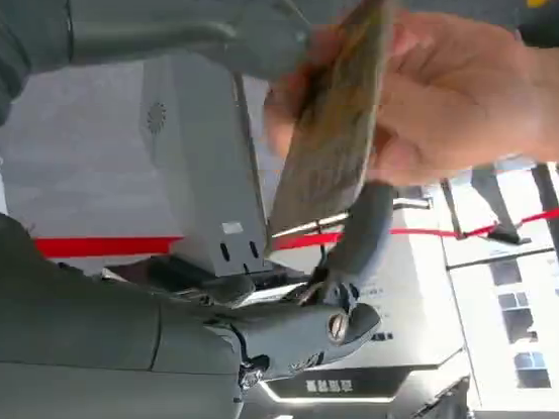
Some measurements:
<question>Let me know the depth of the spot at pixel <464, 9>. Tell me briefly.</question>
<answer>Depth: 1.88 meters.</answer>
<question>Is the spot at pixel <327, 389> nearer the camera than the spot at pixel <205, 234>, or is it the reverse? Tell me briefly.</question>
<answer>The closer one is the spot at pixel <205, 234>.</answer>
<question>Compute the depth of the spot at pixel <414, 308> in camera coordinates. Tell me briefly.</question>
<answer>Looks like 4.54 meters.</answer>
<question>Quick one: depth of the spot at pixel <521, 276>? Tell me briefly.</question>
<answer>I'd estimate 4.69 meters.</answer>
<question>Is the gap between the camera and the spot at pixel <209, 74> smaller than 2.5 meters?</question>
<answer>Yes</answer>
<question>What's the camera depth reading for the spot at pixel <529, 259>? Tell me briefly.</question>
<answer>Roughly 4.66 meters from the viewpoint.</answer>
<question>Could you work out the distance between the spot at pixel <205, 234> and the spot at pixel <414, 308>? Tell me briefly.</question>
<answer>That's roughly 3.96 meters.</answer>
